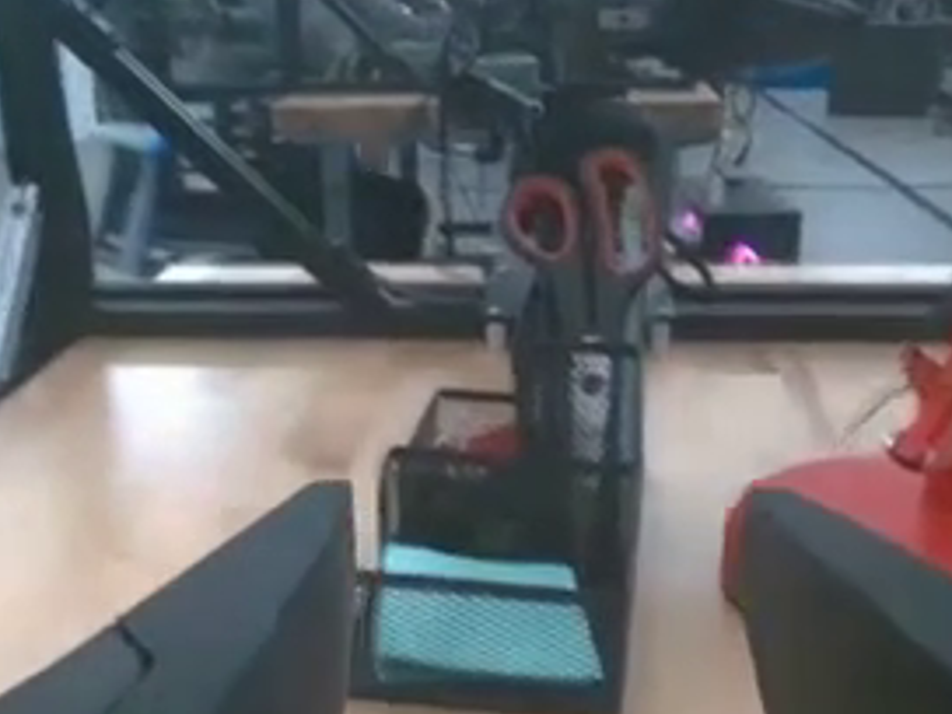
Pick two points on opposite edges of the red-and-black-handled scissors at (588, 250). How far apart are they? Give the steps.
Physical size ≈ 6.0 cm
Edges: (539, 270), (660, 222)
Size in the image = sqrt((660 - 539)^2 + (270 - 222)^2) = 130 px
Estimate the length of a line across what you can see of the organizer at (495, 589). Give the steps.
Physical size ≈ 10.5 cm
Edges: (382, 516), (633, 536)
Size in the image = sqrt((633 - 382)^2 + (536 - 516)^2) = 252 px
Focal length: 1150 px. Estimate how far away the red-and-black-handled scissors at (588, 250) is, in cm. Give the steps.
Depth = focal length * physical size / size in the image = 1150 * 6.0 / 130 = 53.1 cm
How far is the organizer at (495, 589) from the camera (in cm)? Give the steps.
Depth = focal length * physical size / size in the image = 1150 * 10.5 / 252 = 47.9 cm
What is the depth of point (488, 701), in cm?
39.4
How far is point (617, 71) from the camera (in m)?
0.529
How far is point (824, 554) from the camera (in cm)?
9.2
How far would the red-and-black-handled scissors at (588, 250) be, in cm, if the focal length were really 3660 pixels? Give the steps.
Depth = focal length * physical size / size in the image = 3660 * 6.0 / 130 = 168.9 cm
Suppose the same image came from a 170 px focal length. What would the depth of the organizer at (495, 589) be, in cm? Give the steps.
Depth = focal length * physical size / size in the image = 170 * 10.5 / 252 = 7.1 cm
